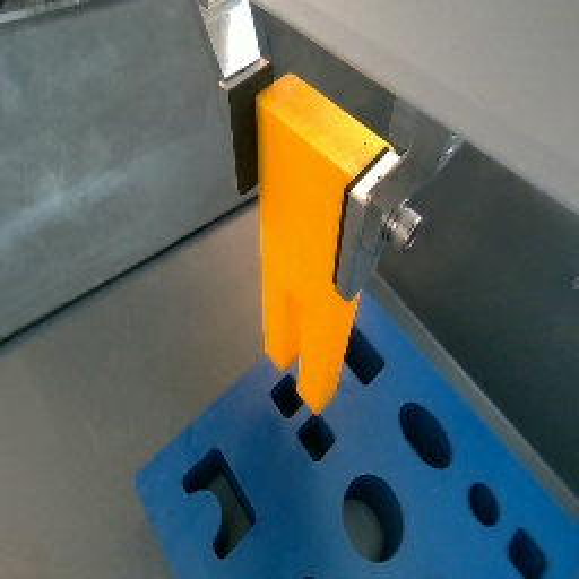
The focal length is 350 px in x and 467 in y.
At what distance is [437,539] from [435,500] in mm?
19

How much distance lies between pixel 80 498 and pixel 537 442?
400 millimetres

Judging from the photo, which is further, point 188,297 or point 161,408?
point 188,297

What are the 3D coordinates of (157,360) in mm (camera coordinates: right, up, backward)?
(-124, -53, -346)

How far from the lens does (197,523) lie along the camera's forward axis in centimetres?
23.5

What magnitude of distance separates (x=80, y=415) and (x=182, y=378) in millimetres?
91

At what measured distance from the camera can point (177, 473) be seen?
0.819 ft

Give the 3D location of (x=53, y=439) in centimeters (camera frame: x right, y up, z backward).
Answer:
(-20.0, -9.8, -30.4)

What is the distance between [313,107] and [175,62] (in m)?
0.349

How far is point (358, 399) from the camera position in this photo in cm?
28.5

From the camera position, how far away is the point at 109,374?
336 mm

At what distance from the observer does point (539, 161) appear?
2.52 inches

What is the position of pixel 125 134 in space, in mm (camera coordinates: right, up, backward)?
(-174, 129, -388)

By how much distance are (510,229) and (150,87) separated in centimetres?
38.6

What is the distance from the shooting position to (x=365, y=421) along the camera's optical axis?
276 mm

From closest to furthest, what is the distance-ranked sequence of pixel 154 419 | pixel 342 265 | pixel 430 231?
pixel 342 265 → pixel 154 419 → pixel 430 231

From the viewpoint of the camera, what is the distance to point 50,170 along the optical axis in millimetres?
356

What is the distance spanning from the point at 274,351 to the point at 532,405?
253mm

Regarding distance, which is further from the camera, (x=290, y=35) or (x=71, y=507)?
(x=290, y=35)

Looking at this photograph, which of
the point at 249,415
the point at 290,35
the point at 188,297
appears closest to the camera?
the point at 249,415

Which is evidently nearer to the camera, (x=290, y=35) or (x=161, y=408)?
(x=161, y=408)

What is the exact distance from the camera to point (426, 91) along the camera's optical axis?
7.5 cm

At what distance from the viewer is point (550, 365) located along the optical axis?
0.302 metres
